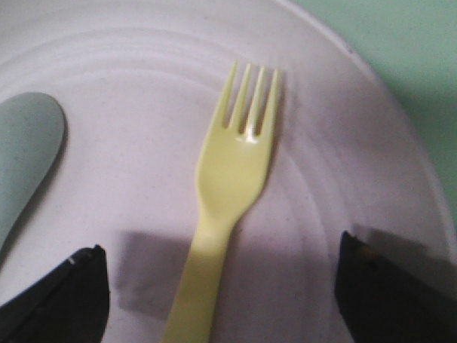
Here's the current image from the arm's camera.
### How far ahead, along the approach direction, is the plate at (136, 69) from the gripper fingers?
5.8 centimeters

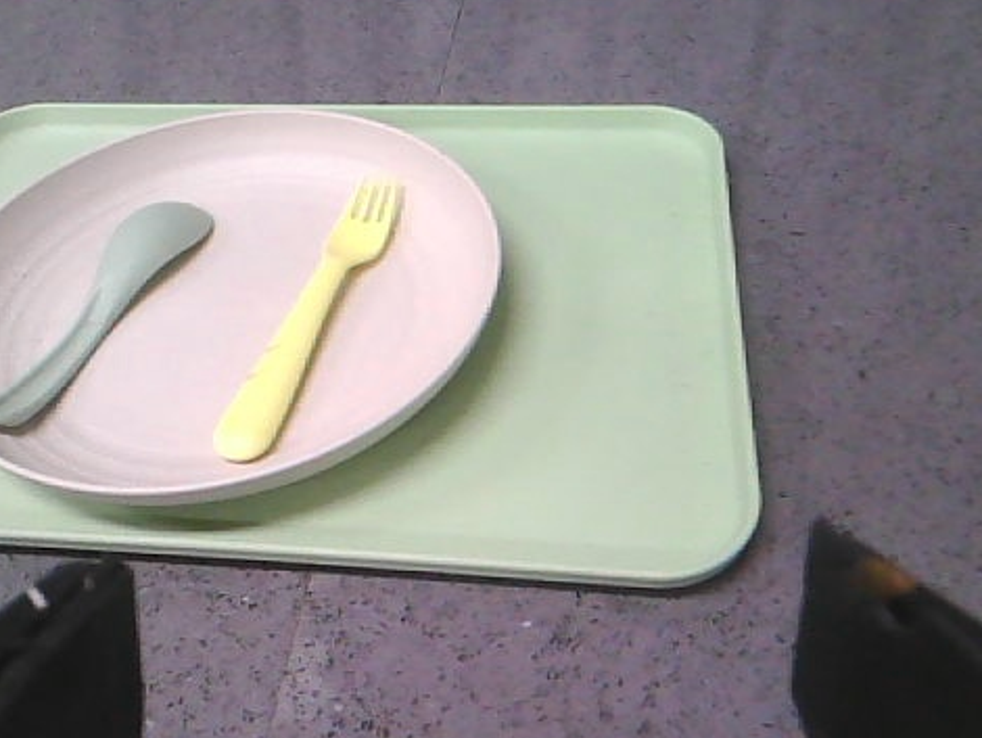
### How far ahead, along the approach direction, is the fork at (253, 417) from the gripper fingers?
24.5 centimeters

